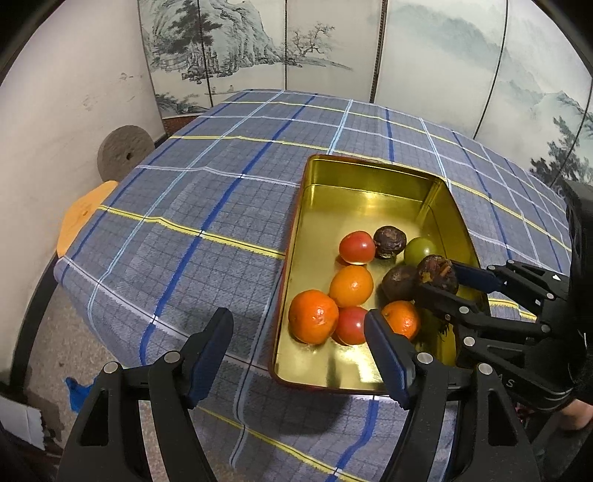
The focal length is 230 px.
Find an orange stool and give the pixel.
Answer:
(83, 215)

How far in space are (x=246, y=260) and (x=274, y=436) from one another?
163mm

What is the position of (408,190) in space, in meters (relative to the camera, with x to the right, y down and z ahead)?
(0.145, -0.079, 0.264)

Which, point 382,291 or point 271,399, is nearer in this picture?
point 271,399

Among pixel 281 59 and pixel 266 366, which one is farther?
pixel 281 59

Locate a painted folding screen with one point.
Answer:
[333, 48]

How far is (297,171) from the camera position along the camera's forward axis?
1.005 feet

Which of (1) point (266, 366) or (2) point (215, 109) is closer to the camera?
(1) point (266, 366)

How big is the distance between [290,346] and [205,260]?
0.396ft

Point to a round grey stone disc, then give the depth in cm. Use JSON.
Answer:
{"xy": [124, 152], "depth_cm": 105.6}

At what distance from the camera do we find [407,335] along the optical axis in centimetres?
15.0

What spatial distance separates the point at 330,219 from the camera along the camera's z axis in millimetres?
252

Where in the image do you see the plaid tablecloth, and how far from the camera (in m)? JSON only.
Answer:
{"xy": [207, 207], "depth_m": 0.264}

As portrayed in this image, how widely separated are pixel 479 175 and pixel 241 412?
1.808ft

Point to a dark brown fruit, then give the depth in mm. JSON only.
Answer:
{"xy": [437, 274], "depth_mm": 147}

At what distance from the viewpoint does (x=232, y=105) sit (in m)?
0.49

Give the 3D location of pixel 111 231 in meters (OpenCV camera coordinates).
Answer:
(-0.263, -0.027, 0.243)

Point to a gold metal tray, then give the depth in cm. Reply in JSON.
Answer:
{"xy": [367, 185], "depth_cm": 27.1}

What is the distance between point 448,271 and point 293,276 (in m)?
0.14

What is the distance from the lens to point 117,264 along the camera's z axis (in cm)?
21.3

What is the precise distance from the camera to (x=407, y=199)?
0.901ft

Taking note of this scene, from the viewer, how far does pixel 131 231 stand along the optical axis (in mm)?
243

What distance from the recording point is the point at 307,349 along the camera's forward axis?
171 mm
